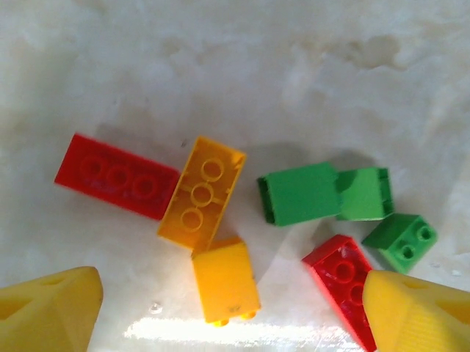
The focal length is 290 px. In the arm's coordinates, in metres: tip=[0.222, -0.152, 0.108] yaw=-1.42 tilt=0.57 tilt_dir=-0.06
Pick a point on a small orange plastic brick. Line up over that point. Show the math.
Small orange plastic brick: at (224, 282)
Where the gripper would land: (216, 252)
Offset right in the image ≈ 0.005 m
Offset up in the image ≈ -0.016 m
Image right, in the arm's axes = (cos(yaw), sin(yaw)) = (cos(-1.42), sin(-1.42)) = (0.150, -0.989)
Image up, in the arm's axes = (-sin(yaw), cos(yaw)) = (0.989, 0.150)
Move = offset right · image right + offset up · image up = 0.005 · (0.150, -0.989) + (-0.016) · (0.989, 0.150) = (-0.015, -0.007) m
New position = tip + move = (0.222, -0.152) + (-0.015, -0.007) = (0.207, -0.159) m
Distance to move = √((-0.015)² + (-0.007)²) = 0.017 m
Lined up already (within 0.02 m)? 0.017 < 0.02, so yes
